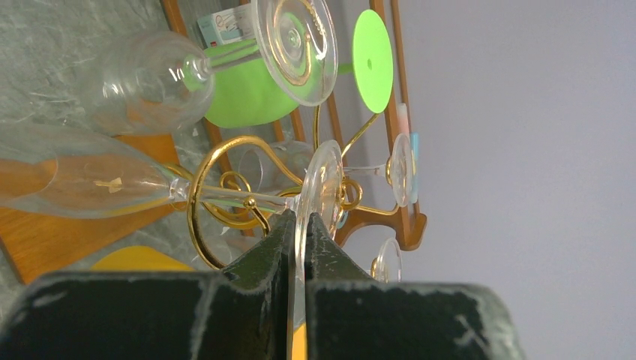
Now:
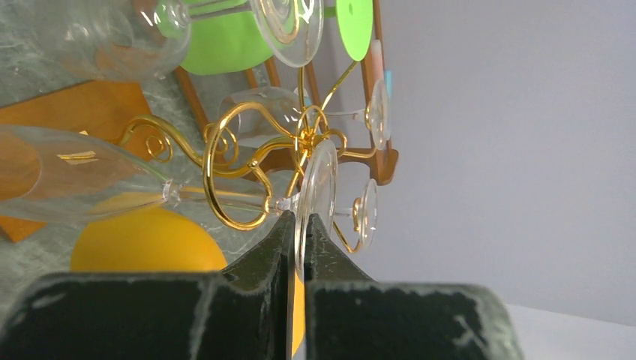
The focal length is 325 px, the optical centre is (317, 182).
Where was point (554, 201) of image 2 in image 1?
[609, 279]
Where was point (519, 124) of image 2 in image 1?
[558, 192]
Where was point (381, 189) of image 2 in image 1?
[406, 254]
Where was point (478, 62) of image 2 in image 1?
[508, 127]
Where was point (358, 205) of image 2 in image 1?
[376, 266]
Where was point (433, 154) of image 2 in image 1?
[464, 220]
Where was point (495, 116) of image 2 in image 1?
[530, 182]
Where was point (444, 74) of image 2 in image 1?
[473, 139]
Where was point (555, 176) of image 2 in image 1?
[607, 251]
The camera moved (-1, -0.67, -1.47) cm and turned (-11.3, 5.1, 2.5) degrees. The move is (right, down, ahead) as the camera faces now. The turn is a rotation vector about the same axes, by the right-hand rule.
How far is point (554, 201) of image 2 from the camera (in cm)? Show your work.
In image 1: (609, 279)
Lens distortion: small
With the camera's turn undone = (609, 279) rotated by (11.3, -5.1, -2.5) degrees = (554, 197)
Parallax in y = 197 − 201 = -4 px, too small to triangulate
Depth by eye ≈ 69.5 cm
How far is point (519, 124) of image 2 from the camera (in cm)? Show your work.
In image 1: (558, 192)
Lens distortion: small
With the camera's turn undone = (558, 192) rotated by (11.3, -5.1, -2.5) degrees = (518, 119)
Parallax in y = 119 − 124 = -5 px, too small to triangulate
Depth by eye ≈ 62.7 cm
